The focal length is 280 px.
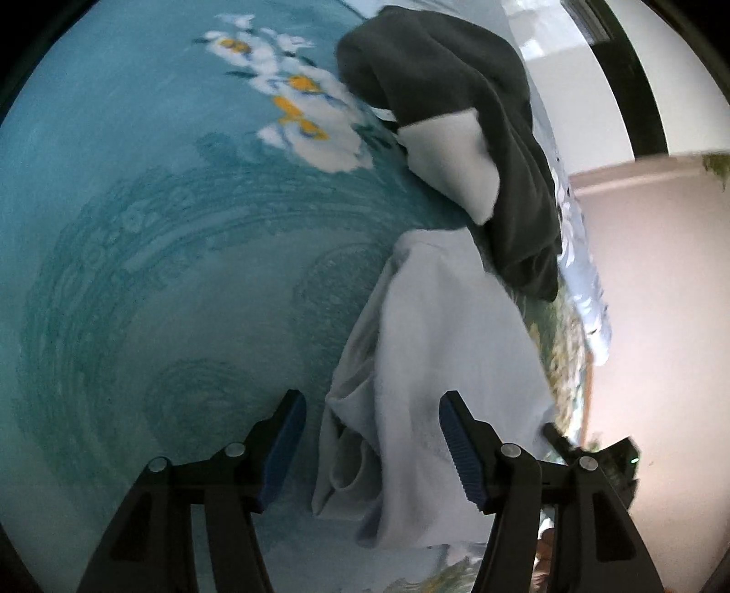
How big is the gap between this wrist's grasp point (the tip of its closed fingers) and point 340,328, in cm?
3.4

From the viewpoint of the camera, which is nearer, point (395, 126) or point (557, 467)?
point (557, 467)

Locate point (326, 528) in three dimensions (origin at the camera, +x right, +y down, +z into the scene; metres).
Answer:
(-0.022, 0.109, 0.114)

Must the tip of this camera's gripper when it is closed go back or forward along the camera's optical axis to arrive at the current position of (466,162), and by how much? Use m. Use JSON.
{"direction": "forward", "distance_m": 0.028}

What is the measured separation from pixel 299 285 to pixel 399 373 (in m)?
0.060

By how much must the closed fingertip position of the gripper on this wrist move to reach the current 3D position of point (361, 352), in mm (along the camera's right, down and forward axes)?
(-4, -18, 5)

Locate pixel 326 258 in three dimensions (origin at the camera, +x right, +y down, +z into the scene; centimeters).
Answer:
(-2.2, -3.0, 13.9)

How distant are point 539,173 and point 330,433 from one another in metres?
0.299

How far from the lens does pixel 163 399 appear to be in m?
0.082

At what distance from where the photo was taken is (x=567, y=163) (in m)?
1.182

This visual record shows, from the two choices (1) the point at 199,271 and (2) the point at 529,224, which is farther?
(2) the point at 529,224

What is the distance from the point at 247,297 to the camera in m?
0.111

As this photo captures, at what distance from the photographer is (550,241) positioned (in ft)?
0.840

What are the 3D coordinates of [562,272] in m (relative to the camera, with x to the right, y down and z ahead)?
(0.401, -0.095, 0.477)

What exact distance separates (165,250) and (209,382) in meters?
0.056

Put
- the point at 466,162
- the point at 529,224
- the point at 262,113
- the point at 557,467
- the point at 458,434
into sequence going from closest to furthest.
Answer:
the point at 557,467 → the point at 458,434 → the point at 262,113 → the point at 466,162 → the point at 529,224

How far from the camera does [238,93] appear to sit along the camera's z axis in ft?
0.359

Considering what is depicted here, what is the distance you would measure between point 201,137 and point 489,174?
0.181 m

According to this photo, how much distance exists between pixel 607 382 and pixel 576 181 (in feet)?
7.777

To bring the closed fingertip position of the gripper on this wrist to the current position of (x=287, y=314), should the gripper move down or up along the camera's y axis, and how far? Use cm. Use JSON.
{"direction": "up", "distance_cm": 3.6}

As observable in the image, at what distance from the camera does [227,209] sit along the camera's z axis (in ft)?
0.352

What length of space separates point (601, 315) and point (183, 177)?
40.38 inches

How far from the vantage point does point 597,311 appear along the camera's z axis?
0.622 meters

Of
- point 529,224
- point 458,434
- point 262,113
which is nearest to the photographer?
point 458,434

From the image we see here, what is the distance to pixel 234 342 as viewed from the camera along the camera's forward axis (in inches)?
4.12

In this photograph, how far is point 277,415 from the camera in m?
0.093

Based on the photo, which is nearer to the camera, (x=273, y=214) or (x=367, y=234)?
(x=273, y=214)
